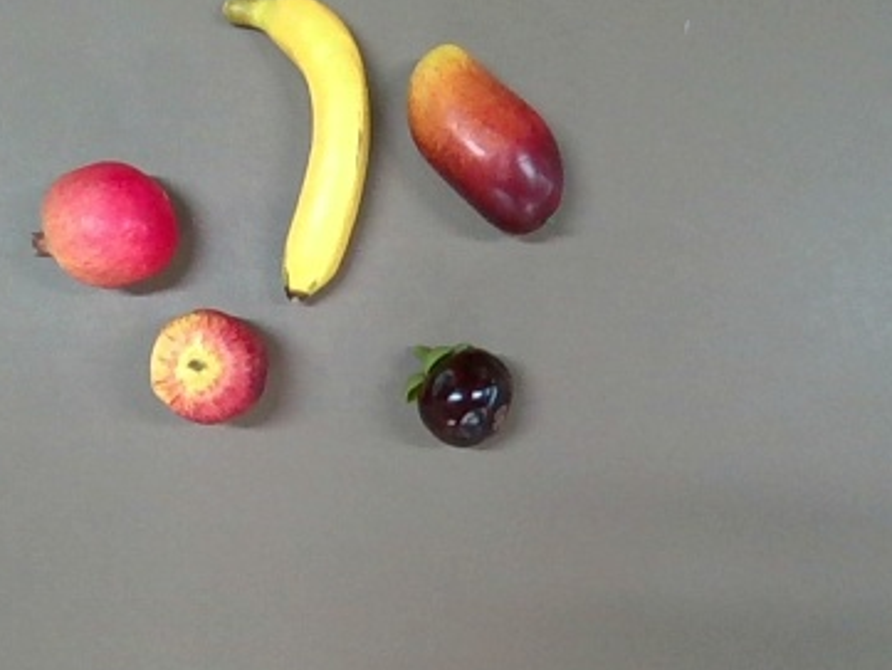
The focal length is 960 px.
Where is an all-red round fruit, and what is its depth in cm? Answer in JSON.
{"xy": [112, 226], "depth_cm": 55.8}
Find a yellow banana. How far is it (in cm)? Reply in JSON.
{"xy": [334, 134], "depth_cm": 56.8}
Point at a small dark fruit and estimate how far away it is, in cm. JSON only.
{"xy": [465, 391], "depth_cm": 57.2}
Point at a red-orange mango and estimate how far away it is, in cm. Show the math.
Position in the image: (485, 139)
Opposite edges: (412, 72), (556, 208)
Apparent size = √((556 - 412)² + (208 - 72)²) = 198 px
Actual size ≈ 11.6 cm
Distance = focal length · actual size / apparent size = 960 · 11.6 / 198 = 56.2 cm
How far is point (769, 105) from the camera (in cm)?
59.2
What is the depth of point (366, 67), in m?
0.603
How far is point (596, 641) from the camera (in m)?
0.639
